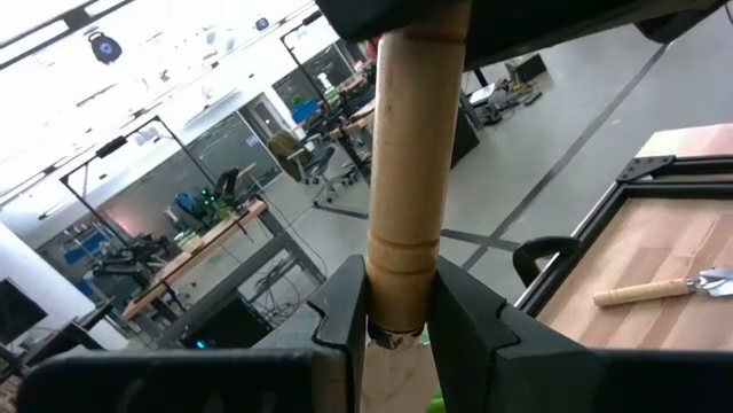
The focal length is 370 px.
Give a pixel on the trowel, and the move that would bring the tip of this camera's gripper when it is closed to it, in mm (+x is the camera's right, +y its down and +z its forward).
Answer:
[407,171], offset (-3, -27, -36)

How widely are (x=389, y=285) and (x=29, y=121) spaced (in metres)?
4.747

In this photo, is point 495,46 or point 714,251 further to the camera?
point 714,251

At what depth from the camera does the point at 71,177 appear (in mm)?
3600

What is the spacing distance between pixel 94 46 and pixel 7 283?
2285 mm

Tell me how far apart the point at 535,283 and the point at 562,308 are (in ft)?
0.183

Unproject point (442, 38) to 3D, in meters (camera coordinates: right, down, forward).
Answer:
(0.013, -0.030, 0.064)

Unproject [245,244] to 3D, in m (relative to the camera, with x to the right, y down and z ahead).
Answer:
(-1.138, 0.327, 3.418)

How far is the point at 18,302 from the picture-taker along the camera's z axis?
2.870 m

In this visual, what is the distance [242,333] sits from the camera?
2790 millimetres

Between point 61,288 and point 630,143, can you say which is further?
point 61,288

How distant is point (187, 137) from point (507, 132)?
333.0 centimetres

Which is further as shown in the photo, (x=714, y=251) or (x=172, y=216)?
(x=172, y=216)

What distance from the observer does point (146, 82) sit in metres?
3.785

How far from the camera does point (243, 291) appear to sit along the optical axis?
331.6cm

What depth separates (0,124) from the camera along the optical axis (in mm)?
3394

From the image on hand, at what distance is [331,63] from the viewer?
442.7 cm

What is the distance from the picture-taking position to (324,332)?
6.2 cm
